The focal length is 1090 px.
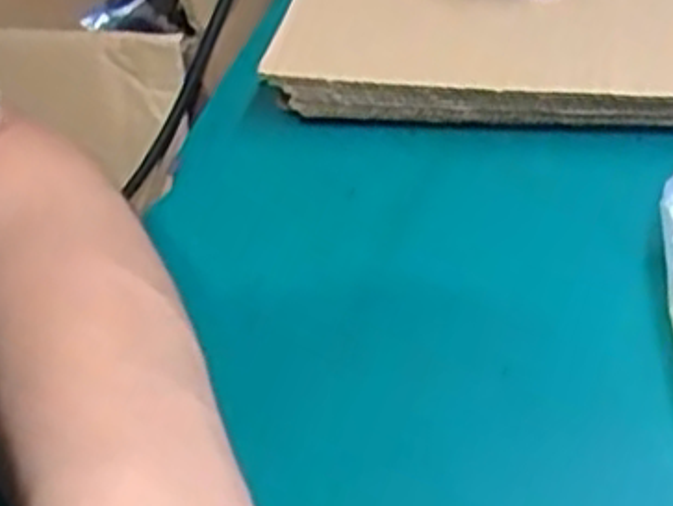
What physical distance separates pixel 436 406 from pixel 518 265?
0.060 metres

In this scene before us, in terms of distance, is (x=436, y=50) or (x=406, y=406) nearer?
(x=406, y=406)

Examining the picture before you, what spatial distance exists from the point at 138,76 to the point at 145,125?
2.2 centimetres

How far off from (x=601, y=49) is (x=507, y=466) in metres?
0.208

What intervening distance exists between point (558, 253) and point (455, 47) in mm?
153

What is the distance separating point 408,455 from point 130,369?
0.363ft

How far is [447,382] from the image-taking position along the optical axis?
0.360 meters

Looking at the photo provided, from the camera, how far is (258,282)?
1.293 feet

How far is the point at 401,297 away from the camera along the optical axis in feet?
1.247

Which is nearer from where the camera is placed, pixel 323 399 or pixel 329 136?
pixel 323 399

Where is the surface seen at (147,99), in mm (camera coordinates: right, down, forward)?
(-82, -68, 487)

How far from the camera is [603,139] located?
409 millimetres

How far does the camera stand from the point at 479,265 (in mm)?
382

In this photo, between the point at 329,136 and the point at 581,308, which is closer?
the point at 581,308

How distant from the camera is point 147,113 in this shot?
490 millimetres

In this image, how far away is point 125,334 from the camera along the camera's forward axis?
280mm

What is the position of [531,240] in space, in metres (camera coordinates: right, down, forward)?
(0.070, -0.004, 0.386)

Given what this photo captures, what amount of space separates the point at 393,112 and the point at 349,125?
0.021 metres

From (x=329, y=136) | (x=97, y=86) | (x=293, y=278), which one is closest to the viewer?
(x=293, y=278)

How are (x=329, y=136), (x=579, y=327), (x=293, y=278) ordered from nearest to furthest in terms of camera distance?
(x=579, y=327), (x=293, y=278), (x=329, y=136)

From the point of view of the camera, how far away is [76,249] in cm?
30.2

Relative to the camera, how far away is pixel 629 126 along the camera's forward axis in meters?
0.403

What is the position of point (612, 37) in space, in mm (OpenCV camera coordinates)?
(120, -94, 461)
